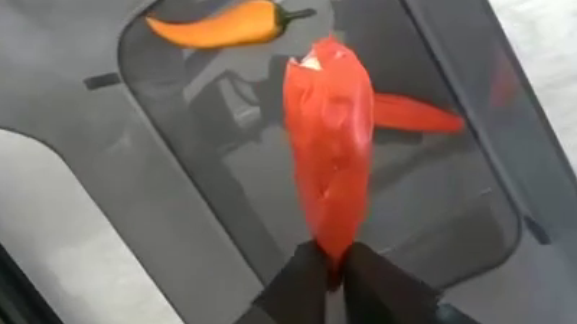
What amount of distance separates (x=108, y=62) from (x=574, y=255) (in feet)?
0.717

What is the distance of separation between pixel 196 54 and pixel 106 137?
61mm

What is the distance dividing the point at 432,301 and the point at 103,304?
22.4cm

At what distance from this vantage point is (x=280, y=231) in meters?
0.217

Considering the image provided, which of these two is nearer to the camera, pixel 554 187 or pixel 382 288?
pixel 382 288

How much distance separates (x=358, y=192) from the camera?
0.098 m

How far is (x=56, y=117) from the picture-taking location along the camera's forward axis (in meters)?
0.219

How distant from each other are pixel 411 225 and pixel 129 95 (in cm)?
13.8

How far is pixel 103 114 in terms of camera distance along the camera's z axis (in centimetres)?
21.5

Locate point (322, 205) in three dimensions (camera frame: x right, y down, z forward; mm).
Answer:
(7, 9, 97)

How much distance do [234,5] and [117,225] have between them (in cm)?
12.1

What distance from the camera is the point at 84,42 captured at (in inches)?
8.12

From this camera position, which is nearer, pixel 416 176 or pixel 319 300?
pixel 319 300

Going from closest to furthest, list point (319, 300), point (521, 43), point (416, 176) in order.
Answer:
1. point (319, 300)
2. point (521, 43)
3. point (416, 176)

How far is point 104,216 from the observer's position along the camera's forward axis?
0.232 metres

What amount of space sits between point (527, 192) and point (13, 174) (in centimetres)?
24.2

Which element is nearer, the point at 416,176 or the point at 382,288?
the point at 382,288

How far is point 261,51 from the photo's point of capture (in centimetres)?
19.4

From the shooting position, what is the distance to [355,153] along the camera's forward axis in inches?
3.75

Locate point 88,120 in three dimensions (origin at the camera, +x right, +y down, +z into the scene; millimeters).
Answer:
(-93, -19, 217)

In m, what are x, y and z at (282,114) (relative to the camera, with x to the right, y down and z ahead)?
(-0.003, -0.020, 0.201)

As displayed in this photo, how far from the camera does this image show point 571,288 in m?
0.202

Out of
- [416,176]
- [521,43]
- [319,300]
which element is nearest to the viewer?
[319,300]
